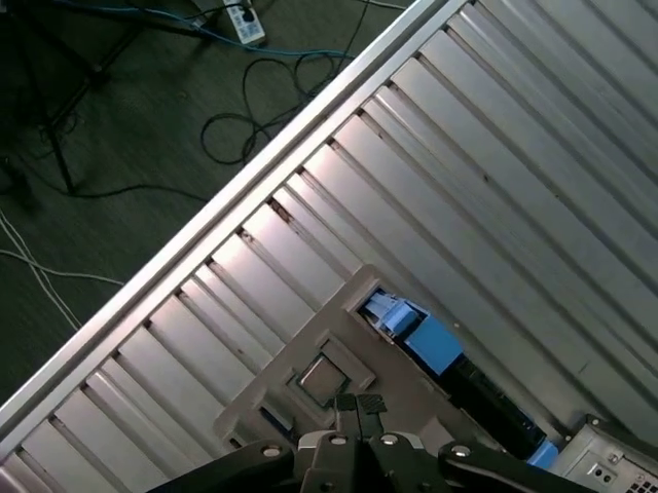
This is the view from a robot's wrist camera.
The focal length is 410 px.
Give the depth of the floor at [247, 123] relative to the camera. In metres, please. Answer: 1.183 metres.
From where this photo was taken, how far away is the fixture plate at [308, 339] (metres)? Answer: 0.365 metres.
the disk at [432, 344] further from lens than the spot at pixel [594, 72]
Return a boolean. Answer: False
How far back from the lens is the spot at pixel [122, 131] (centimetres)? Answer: 117.3 centimetres.
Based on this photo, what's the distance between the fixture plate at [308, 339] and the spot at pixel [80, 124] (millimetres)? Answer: 1154 millimetres.
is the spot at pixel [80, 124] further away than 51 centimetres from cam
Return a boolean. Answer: True
